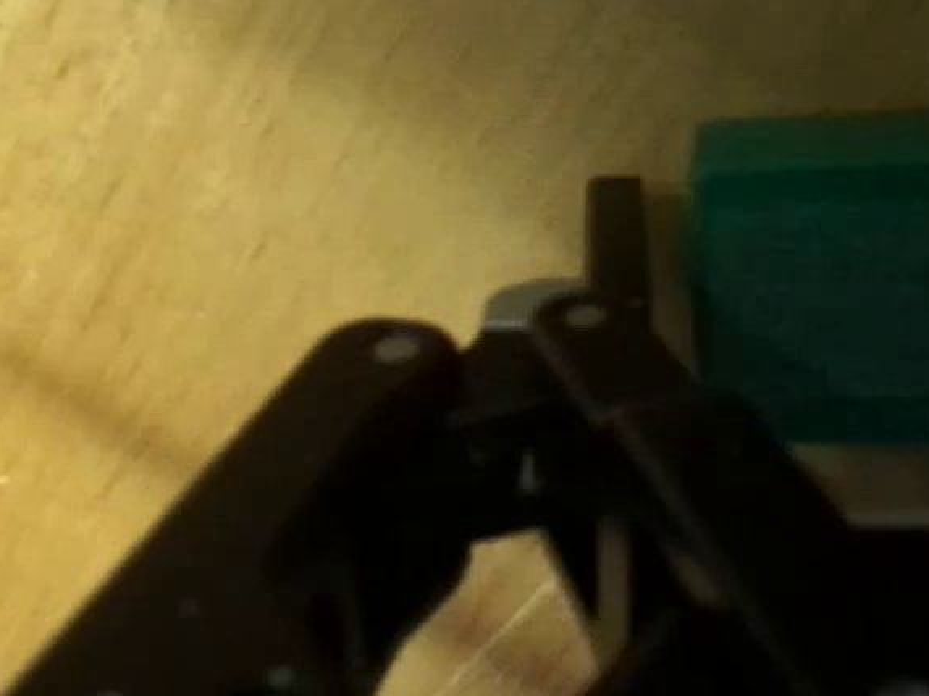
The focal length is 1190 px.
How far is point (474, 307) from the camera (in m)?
0.183
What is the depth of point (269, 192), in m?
0.182
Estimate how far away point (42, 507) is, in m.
0.199
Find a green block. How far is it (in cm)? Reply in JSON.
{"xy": [865, 289], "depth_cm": 14.7}
